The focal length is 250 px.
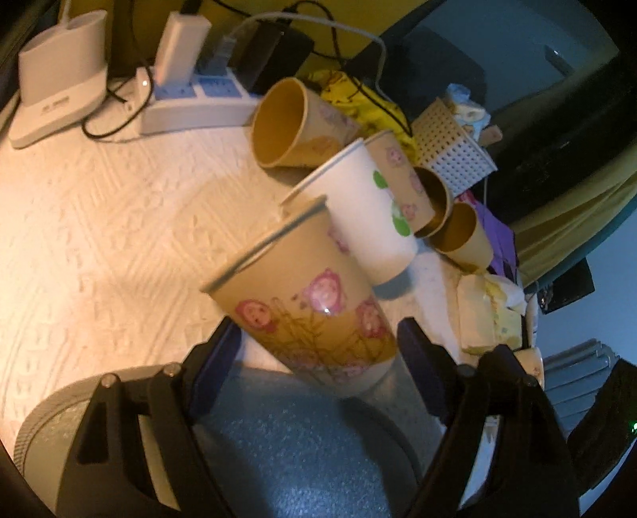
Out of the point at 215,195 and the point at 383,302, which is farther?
the point at 383,302

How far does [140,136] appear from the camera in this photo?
12.7 cm

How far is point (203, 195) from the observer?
14.3 centimetres

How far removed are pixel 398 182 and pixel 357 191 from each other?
6.5 centimetres

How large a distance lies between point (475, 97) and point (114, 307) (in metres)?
0.73

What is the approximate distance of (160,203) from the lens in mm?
124

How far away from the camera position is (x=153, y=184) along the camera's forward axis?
0.12 metres

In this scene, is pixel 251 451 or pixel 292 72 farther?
pixel 292 72

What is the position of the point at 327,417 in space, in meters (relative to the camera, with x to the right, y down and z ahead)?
(0.005, 0.095, 0.124)

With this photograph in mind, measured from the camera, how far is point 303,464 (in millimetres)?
103

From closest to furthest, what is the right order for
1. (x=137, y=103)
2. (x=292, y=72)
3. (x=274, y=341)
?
(x=274, y=341)
(x=137, y=103)
(x=292, y=72)

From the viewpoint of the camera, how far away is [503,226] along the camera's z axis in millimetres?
392

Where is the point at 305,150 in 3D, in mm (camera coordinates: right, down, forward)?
(-9, -72, 152)

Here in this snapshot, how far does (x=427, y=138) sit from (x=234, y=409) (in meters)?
0.33

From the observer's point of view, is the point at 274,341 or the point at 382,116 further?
the point at 382,116

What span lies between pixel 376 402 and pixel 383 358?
73 millimetres

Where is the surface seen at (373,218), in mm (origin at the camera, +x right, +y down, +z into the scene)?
(30, -21, 128)

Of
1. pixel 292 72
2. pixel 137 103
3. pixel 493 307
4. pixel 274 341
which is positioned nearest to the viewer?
pixel 274 341

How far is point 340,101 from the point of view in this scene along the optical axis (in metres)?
0.20

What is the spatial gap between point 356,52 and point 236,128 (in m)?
0.16

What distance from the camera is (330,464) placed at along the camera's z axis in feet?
0.36

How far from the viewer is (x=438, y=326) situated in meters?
0.22

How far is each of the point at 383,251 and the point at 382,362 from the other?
6.1 centimetres
